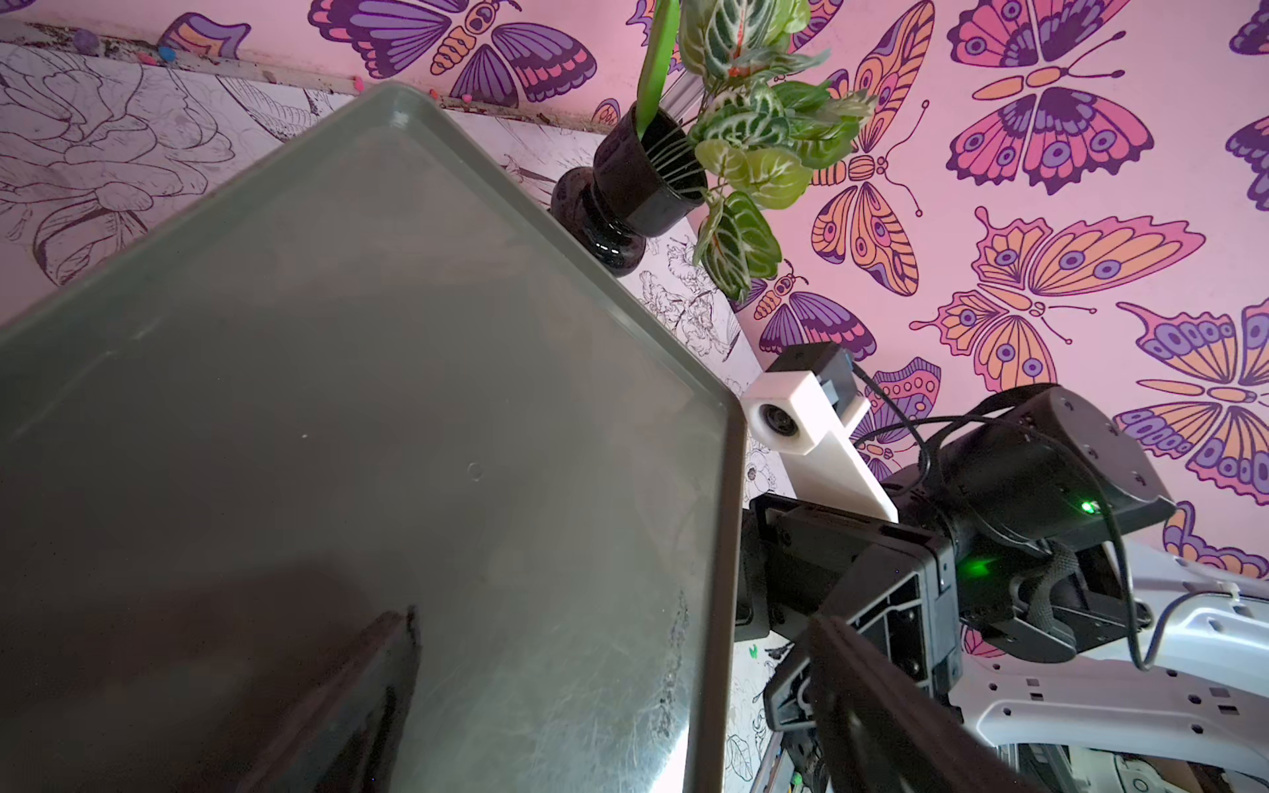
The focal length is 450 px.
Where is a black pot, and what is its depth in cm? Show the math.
Pixel: (615, 202)
Endpoints: (596, 151), (671, 227)
Size in the image = sqrt((671 - 596)^2 + (227 - 151)^2) = 107 px
True size: about 8.3 cm
Depth = focal length * true size / size in the image = 450 * 8.3 / 107 = 34.9 cm
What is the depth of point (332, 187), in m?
0.131
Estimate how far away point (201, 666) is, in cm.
8.0
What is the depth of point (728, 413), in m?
0.221
